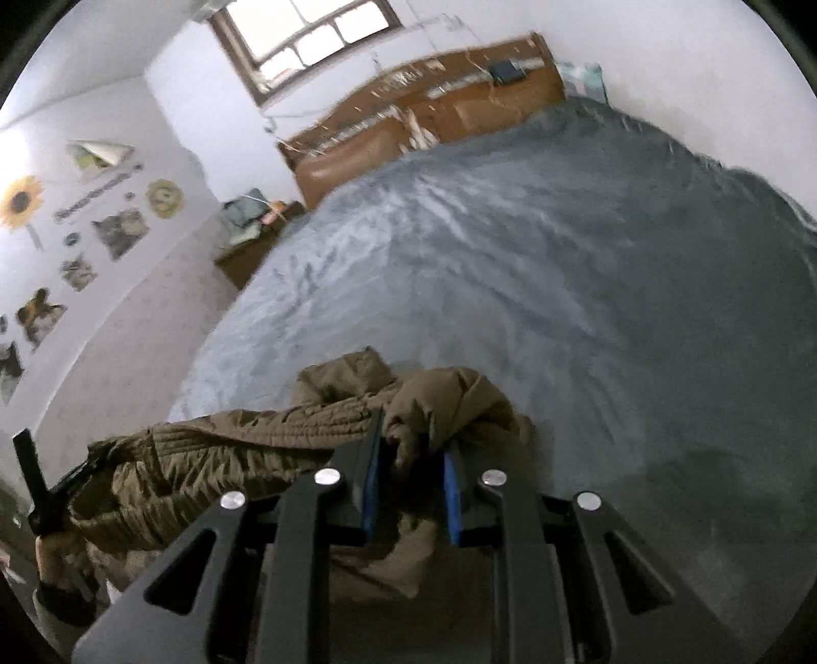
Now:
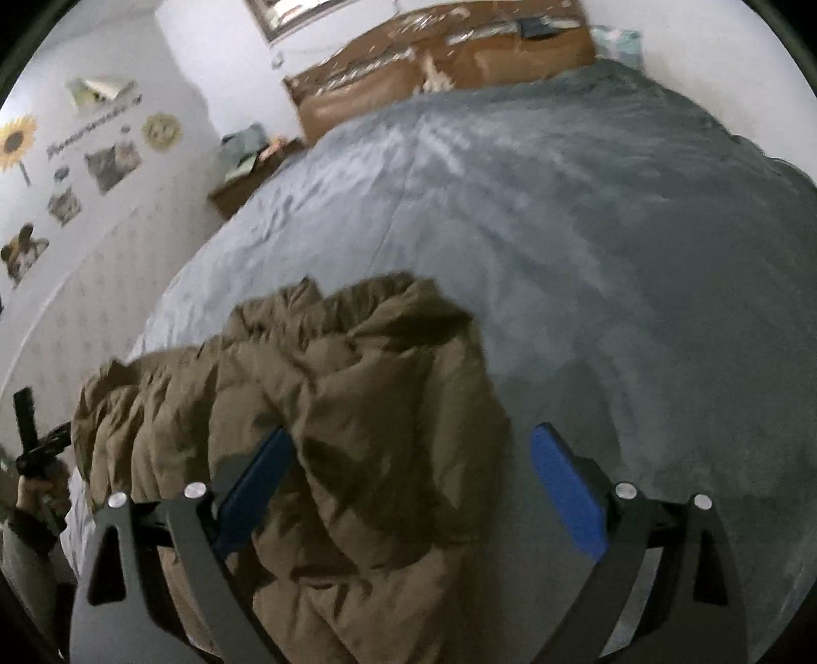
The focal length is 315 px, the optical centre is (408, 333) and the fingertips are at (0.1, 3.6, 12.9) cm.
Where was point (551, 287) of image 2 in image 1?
[552, 333]
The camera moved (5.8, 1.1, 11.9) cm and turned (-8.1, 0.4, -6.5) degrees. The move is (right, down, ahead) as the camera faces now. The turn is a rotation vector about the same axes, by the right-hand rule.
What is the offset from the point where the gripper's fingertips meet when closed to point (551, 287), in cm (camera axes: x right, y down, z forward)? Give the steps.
Match in image 1: (552, 333)
Lens distortion: too large to triangulate
Depth ≈ 29.4 cm
Right of the camera ≈ 14.5 cm
Down from the camera ≈ -4.7 cm
Offset = (right, down, depth) − fingertips = (14.5, -4.7, 29.4) − (0.1, 3.6, 12.9) = (14.4, -8.3, 16.5) cm
Between the fingers? no
